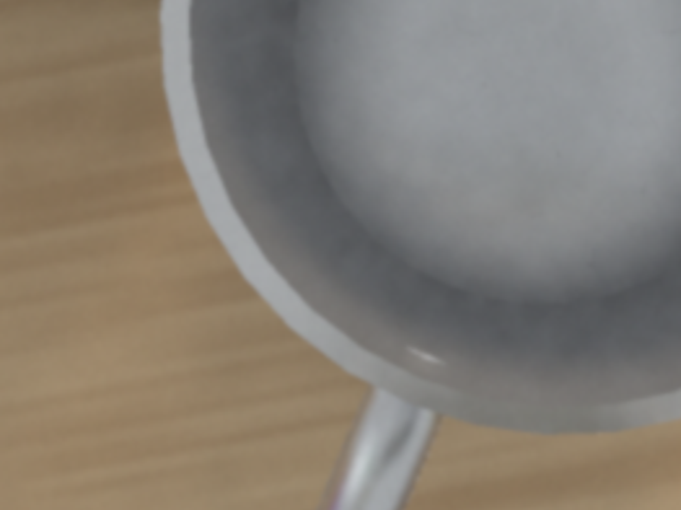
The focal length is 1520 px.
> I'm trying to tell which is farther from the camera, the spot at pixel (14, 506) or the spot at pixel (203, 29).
the spot at pixel (14, 506)
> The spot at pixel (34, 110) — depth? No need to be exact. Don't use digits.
twenty-six centimetres
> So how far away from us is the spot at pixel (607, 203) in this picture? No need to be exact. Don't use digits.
twenty-four centimetres
